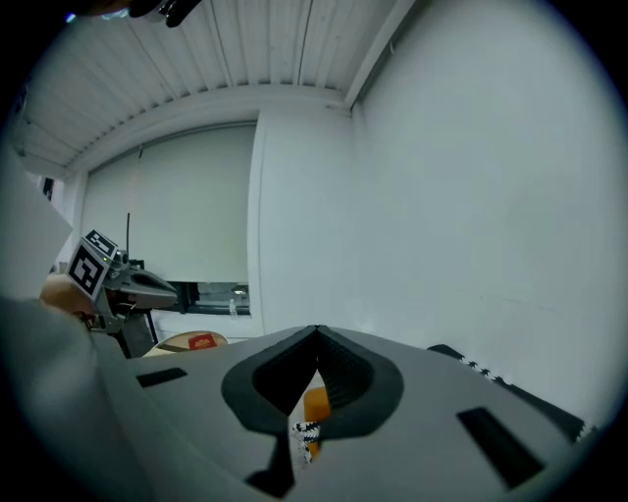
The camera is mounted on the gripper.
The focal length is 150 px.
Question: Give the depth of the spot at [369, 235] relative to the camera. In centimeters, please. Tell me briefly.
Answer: That's 119.6 centimeters.

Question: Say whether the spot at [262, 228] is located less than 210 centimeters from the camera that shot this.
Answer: Yes

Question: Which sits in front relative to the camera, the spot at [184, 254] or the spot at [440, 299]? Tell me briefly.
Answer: The spot at [440, 299] is closest.

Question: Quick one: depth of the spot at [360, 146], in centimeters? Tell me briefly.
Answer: 119.3 centimeters.

